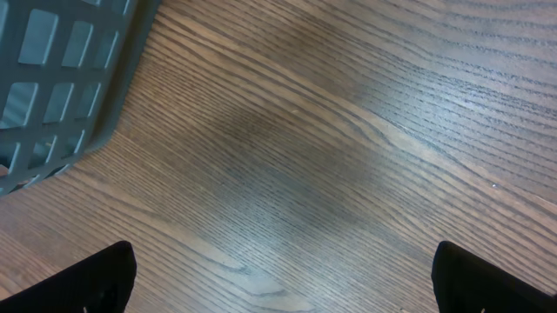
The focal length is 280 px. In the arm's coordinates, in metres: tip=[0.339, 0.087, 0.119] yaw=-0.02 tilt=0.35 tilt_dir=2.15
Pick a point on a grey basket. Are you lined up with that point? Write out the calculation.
Grey basket: at (58, 35)
Going straight down, the gripper lands at: (311, 174)
Gap right in the image ≈ -0.120 m
Gap up in the image ≈ 0.084 m
Image right, in the arm's axes = (cos(yaw), sin(yaw)) = (cos(-0.02), sin(-0.02)) = (1.000, -0.020)
Image up, in the arm's axes = (-sin(yaw), cos(yaw)) = (0.020, 1.000)
Move = gap right * image right + gap up * image up = -0.120 * (1.000, -0.020) + 0.084 * (0.020, 1.000) = (-0.118, 0.086) m
Target = tip + move = (0.339, 0.087) + (-0.118, 0.086) = (0.221, 0.173) m
Distance to move = sqrt((-0.118)^2 + 0.086^2) = 0.146 m
Lined up (within 0.02 m)? 0.146 >= 0.02, so no
